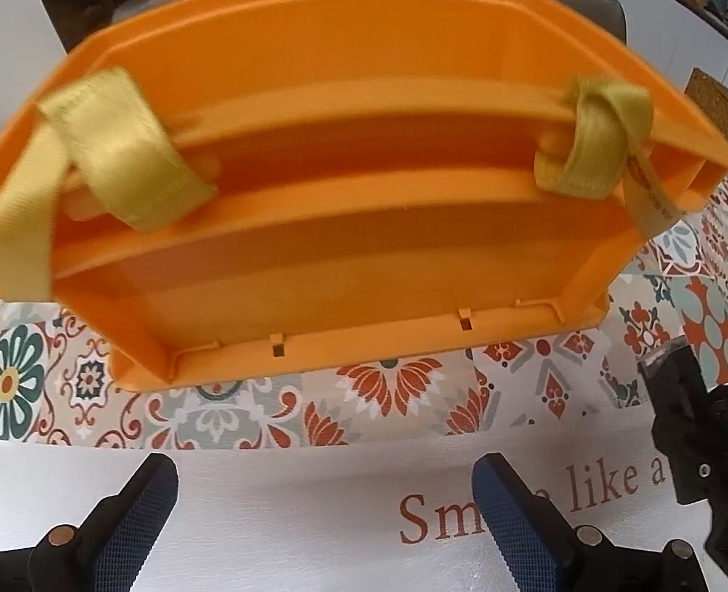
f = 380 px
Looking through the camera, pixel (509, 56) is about 21.4 centimeters away.
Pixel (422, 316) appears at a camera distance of 18.7 centimeters.
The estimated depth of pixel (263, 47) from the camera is 19.3 centimeters.
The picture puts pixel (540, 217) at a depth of 12.8 centimeters.
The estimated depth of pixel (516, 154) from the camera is 9.1 centimeters.
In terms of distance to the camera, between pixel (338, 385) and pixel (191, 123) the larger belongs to pixel (338, 385).
